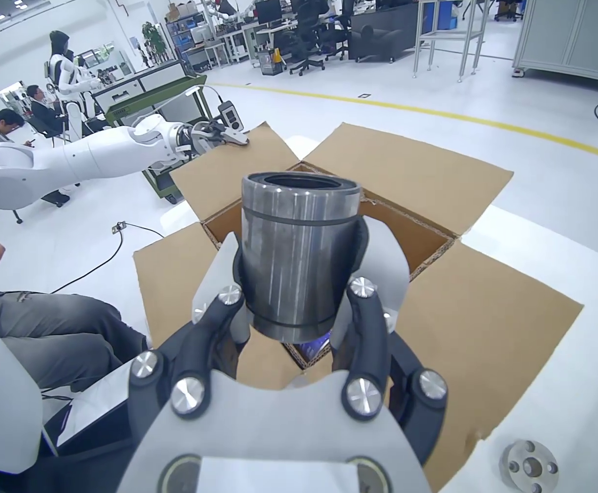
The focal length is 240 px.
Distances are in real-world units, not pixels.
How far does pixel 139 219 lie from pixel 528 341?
7.573 ft

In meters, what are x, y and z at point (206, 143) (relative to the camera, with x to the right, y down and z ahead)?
(-0.204, -0.221, 0.480)

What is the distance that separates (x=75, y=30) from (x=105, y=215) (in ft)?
18.921

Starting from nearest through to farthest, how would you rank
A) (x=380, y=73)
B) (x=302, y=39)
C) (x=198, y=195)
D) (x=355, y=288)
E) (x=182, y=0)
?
1. (x=355, y=288)
2. (x=198, y=195)
3. (x=380, y=73)
4. (x=302, y=39)
5. (x=182, y=0)

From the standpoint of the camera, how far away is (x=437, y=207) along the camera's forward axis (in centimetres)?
31.1

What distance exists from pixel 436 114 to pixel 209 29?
5.369 metres

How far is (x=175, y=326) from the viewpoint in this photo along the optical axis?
0.265 m

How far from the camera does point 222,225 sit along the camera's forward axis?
427 millimetres

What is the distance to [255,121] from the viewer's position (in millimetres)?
2946

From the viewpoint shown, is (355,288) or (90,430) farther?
(90,430)

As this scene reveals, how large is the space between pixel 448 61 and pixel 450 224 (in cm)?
422.2

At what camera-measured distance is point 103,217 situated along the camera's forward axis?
2014mm

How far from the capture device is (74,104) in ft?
6.944

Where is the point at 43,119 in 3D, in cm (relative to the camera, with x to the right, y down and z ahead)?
(-315.2, -156.9, 239.5)

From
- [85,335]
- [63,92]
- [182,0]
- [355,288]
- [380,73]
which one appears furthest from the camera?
[182,0]

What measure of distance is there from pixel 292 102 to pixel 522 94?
8.508ft

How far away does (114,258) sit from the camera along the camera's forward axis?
1.591 metres

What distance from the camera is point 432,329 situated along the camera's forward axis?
21.8cm

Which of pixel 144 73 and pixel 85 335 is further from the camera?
pixel 144 73

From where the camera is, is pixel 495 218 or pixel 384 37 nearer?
pixel 495 218

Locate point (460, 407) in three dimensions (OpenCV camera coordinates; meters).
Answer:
(0.129, 0.130, 0.187)

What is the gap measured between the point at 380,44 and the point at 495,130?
9.573 ft

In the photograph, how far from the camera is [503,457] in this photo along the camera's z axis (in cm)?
26.2
